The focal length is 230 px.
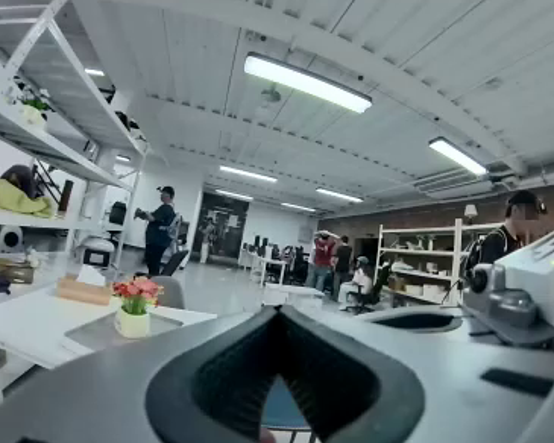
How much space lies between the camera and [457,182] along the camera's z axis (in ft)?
11.15

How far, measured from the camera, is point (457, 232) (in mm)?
3302

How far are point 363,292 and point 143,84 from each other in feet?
17.48

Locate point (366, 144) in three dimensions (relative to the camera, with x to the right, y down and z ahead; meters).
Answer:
(1.411, -1.180, 3.322)

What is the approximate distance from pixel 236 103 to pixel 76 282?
9.279 feet

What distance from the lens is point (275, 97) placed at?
1991mm

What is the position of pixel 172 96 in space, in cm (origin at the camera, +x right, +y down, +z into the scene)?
(-153.0, -180.3, 284.3)

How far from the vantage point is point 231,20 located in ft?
4.30

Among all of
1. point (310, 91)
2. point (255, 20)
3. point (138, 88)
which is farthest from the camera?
point (138, 88)

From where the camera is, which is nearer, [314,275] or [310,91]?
[310,91]

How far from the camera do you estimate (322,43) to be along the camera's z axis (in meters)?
1.51

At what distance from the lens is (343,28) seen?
4.716 ft

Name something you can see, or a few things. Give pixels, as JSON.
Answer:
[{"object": "white tabletop", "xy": [32, 340]}]

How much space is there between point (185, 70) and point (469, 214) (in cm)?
467.0

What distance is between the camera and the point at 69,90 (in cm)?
103.3

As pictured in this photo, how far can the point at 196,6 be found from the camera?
3.998 ft

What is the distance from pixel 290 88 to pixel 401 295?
438.3 centimetres

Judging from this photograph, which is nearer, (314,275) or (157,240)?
(157,240)
